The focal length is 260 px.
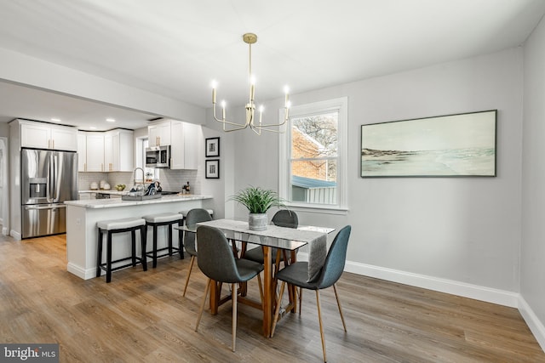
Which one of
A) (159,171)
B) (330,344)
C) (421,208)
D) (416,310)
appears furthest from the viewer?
(159,171)

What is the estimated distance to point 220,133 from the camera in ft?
15.3

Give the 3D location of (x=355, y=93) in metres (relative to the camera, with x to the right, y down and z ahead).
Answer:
(1.09, -1.15, 3.47)

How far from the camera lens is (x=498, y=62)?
2641 mm

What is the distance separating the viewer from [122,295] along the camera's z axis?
288cm

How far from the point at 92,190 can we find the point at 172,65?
5545 millimetres

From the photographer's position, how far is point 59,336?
2.13 metres

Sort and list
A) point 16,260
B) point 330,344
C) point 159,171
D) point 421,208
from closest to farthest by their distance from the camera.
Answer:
point 330,344, point 421,208, point 16,260, point 159,171

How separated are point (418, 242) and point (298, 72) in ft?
8.08

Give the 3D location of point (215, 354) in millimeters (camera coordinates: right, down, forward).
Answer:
(-420, 1264, 1932)

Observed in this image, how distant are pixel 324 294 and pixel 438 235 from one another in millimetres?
1440

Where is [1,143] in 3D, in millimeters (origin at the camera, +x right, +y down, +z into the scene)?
(-6243, -882, 6078)

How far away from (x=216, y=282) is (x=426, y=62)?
3.18 metres

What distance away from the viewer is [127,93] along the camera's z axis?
3.56m

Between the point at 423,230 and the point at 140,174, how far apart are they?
20.3 ft

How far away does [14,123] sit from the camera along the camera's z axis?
5.50 meters

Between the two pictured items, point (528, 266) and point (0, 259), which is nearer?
point (528, 266)

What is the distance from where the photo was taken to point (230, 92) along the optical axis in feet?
12.7

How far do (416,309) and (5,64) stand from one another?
15.3 ft

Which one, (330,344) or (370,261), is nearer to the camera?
(330,344)

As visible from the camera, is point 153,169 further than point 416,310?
Yes

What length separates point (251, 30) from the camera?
88.2 inches

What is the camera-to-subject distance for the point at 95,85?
321 centimetres
